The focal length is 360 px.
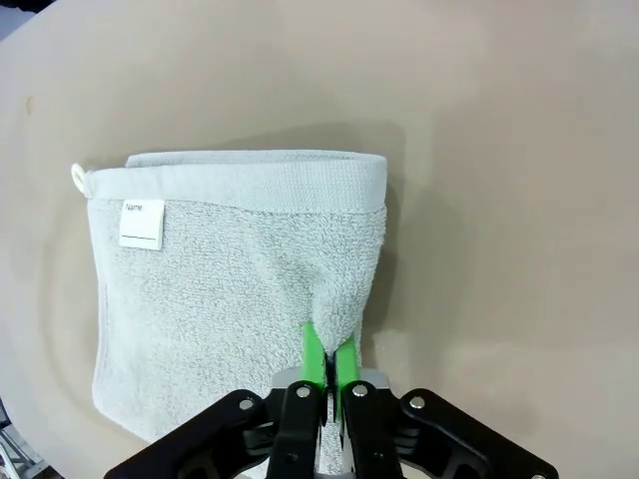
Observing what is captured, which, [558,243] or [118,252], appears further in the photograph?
[118,252]

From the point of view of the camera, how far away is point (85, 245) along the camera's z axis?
22.6 centimetres

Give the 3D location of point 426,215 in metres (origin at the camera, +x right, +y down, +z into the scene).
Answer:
(0.045, -0.013, 0.149)

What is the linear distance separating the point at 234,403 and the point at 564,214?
0.146 meters

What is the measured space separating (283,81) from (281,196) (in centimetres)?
6.0

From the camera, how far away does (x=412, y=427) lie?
90 mm

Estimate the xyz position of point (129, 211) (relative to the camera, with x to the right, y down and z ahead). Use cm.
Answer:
(-10.2, -1.9, 17.4)

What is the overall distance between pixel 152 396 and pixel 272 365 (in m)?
0.090

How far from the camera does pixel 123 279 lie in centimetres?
18.3

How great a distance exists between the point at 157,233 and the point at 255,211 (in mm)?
58

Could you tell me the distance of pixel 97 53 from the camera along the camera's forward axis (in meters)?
0.194

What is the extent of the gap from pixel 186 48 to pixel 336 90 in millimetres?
94

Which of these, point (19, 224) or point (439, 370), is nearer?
point (439, 370)

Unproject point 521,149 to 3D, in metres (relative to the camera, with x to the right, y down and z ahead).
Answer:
(0.084, -0.041, 0.131)

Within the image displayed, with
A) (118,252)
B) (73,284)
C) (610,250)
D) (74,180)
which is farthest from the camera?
(73,284)

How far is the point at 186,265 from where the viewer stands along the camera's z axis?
0.541 ft

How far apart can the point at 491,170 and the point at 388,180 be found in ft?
0.146

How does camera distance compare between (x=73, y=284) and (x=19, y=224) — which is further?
(x=19, y=224)

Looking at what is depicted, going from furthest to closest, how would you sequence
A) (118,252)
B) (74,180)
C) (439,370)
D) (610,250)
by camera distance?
(74,180)
(118,252)
(439,370)
(610,250)

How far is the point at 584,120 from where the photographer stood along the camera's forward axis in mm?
119

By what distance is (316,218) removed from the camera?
0.138 meters

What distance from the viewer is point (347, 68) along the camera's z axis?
148 millimetres

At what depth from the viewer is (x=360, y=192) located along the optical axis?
0.131m
